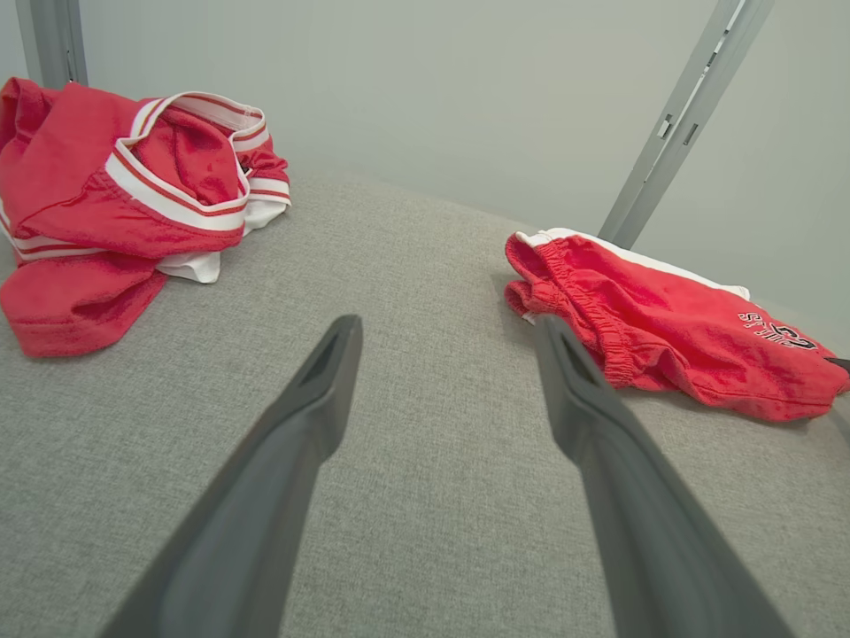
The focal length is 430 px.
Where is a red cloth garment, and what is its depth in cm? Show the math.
Pixel: (672, 329)
Opposite edges: (514, 281), (840, 392)
Size in the image = √((840 - 514)² + (392 - 281)²) = 344 px
Real size ≈ 23.8 cm
Distance = focal length · real size / size in the image = 430 · 23.8 / 344 = 29.8 cm
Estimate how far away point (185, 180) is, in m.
0.277
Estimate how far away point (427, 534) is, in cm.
19.4
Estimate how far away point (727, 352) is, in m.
0.295
